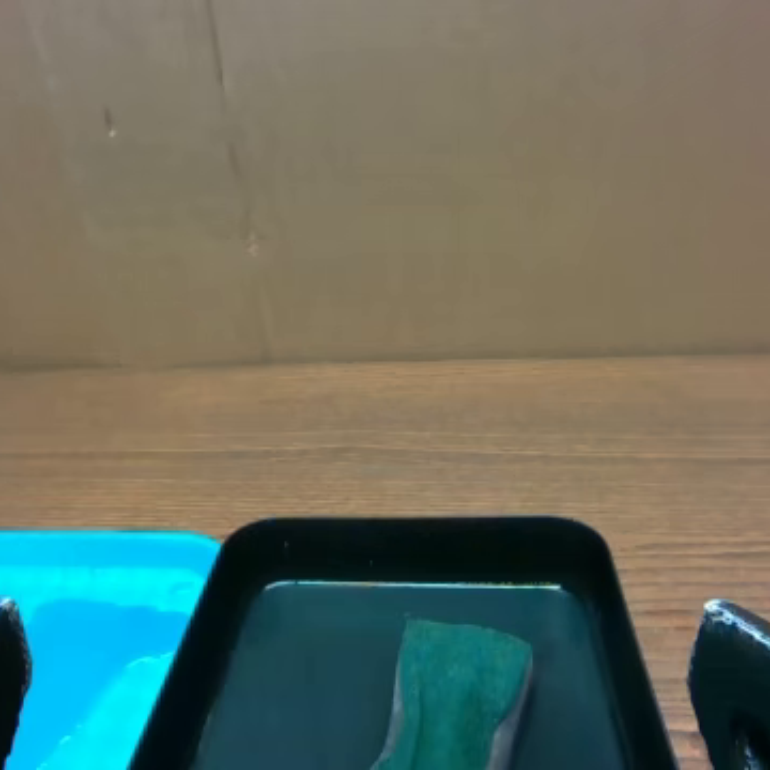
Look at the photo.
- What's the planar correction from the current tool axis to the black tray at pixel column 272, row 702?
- left: 1.5 in, down: 7.3 in
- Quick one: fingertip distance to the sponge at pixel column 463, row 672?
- 7.9 in
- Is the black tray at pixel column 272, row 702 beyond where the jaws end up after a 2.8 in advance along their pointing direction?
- yes
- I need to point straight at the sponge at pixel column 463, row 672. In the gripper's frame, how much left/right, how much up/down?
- right: 1.6 in, down: 5.8 in
